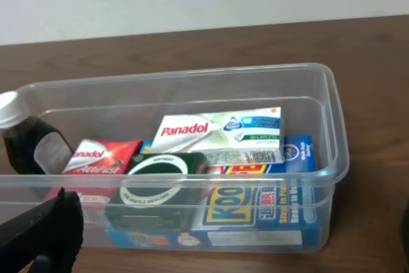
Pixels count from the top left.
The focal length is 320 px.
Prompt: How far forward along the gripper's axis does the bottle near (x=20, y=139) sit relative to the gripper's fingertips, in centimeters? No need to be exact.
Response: Something like 18 centimeters.

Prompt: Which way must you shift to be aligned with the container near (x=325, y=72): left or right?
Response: Easy: right.

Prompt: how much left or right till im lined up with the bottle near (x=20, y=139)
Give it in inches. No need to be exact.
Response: Approximately 8 inches left.

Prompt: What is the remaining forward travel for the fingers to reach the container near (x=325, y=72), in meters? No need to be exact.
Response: 0.19 meters.

